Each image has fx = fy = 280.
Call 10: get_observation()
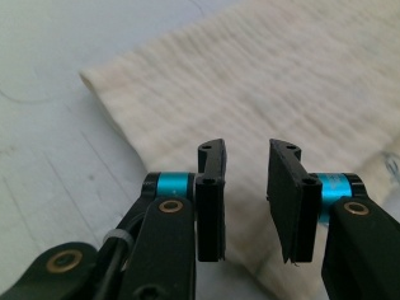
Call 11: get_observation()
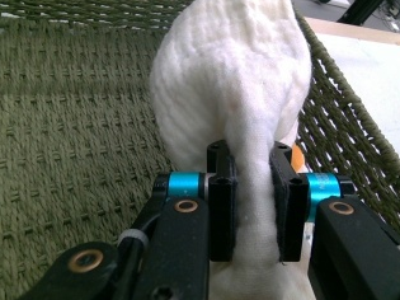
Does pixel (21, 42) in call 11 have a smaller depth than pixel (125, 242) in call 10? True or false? false
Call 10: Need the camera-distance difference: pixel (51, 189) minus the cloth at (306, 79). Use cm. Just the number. -4.2
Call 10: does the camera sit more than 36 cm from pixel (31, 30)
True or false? false
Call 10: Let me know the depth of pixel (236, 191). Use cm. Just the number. 11.2
